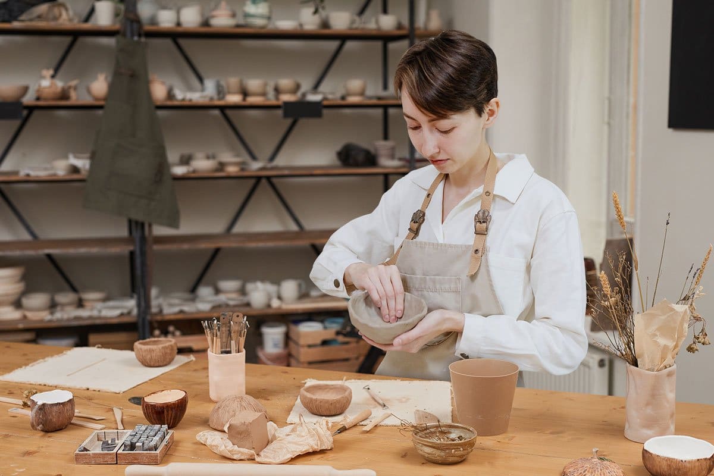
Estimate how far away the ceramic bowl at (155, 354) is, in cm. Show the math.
Endpoints: (133, 350), (177, 350)
True span ≈ 11.3 cm
Span in pixels = 177 - 133 = 44 px
Focal length ≈ 740 px
Distance from the camera = focal length × true span / span in pixels = 740 × 11.3 / 44 = 190.0 cm
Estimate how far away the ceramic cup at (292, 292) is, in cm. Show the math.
Endpoints: (278, 291), (303, 291)
True span ≈ 13.8 cm
Span in pixels = 303 - 278 = 25 px
Distance from the camera = focal length × true span / span in pixels = 740 × 13.8 / 25 = 408.5 cm
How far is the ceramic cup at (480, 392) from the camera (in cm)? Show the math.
Endpoints: (484, 358), (484, 436)
True span ≈ 14.9 cm
Span in pixels = 436 - 358 = 78 px
Distance from the camera = focal length × true span / span in pixels = 740 × 14.9 / 78 = 141.4 cm
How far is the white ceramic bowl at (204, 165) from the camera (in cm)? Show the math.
Endpoints: (189, 165), (219, 164)
True span ≈ 16.1 cm
Span in pixels = √((219 - 189)² + (165 - 164)²) = 30 px
Distance from the camera = focal length × true span / span in pixels = 740 × 16.1 / 30 = 397.1 cm
